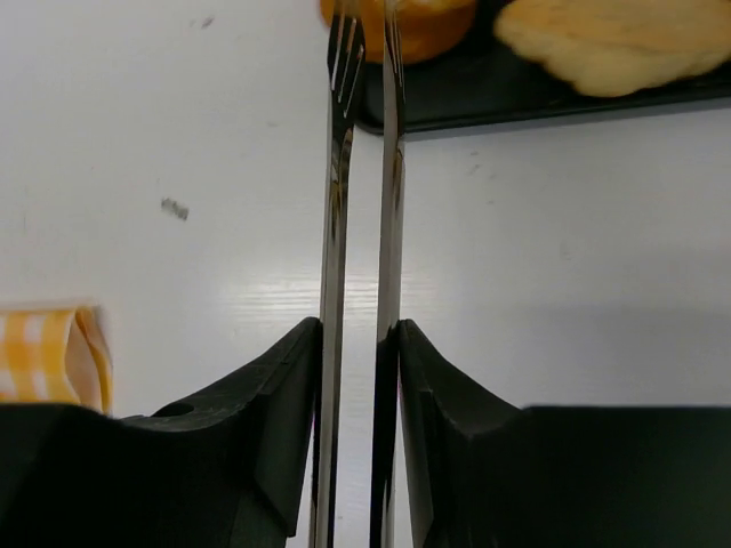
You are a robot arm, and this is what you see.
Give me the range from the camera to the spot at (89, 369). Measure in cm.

38.8

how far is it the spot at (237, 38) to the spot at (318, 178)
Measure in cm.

14.9

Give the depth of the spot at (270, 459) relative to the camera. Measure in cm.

7.4

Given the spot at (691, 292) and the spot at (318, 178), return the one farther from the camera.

spot at (318, 178)

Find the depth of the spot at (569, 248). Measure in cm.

30.7

